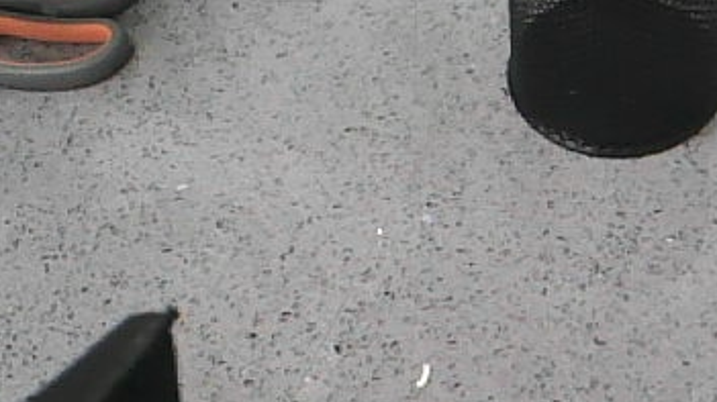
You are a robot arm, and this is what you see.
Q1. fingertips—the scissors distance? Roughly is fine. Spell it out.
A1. fourteen inches

